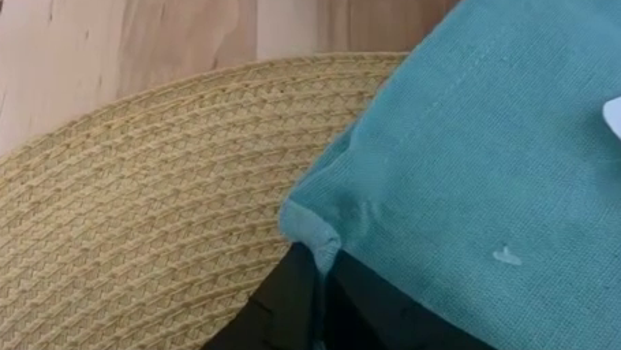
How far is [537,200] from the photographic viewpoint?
11.4cm

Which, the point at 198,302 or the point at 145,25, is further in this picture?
the point at 145,25

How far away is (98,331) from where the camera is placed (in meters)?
0.103

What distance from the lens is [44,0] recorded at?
13.0cm

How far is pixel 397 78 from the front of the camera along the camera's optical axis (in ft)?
0.392

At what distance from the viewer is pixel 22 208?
11.1cm

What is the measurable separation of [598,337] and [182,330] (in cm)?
9.7

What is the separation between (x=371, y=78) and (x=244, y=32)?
0.125ft

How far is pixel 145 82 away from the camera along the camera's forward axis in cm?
12.2

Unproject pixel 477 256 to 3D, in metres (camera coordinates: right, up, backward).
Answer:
(0.040, -0.020, -0.110)

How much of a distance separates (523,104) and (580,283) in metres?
0.046

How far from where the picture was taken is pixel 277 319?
0.066m

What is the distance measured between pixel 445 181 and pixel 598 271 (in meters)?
0.041

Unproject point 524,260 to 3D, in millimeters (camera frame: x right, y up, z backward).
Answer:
(51, -21, -111)

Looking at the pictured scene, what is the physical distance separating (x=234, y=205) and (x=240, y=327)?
2.01 inches

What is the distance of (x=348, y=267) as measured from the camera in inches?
3.51

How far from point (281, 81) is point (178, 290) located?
0.199 feet

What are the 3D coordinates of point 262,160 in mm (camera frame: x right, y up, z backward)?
(-13, 4, -114)

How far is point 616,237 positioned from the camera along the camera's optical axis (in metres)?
0.112
